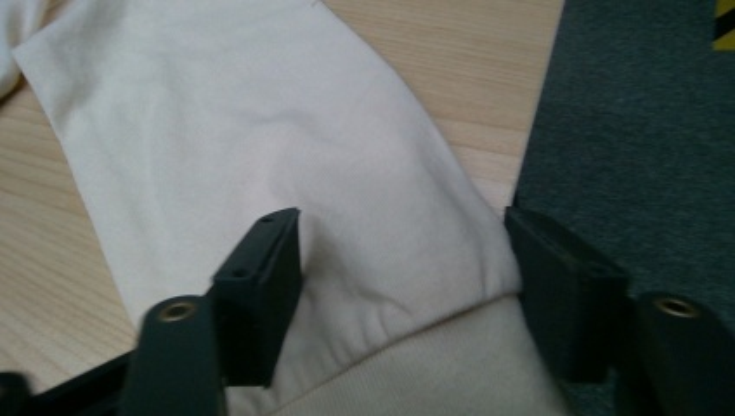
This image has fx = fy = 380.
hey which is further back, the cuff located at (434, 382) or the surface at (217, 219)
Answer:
The surface at (217, 219) sits farther back.
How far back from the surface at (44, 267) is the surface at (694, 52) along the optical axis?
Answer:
76.4 cm more distance.
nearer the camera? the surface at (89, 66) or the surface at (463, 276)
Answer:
The surface at (463, 276) is closer.
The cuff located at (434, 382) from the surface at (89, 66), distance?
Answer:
Straight line: 18.8 cm.
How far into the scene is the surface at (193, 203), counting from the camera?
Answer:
Its depth is about 12.7 cm.
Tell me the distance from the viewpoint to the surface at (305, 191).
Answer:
It's about 12.2 cm away.
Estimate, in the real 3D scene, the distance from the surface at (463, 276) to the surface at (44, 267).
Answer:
They're about 13.5 cm apart.
